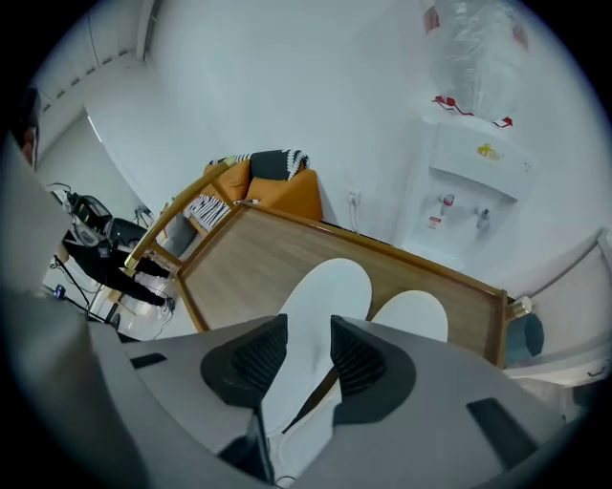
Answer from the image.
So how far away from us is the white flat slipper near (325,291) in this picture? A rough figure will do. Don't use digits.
eighteen centimetres
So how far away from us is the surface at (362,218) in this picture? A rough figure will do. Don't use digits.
eighty-six centimetres
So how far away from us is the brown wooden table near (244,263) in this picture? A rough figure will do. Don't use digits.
twenty-eight centimetres
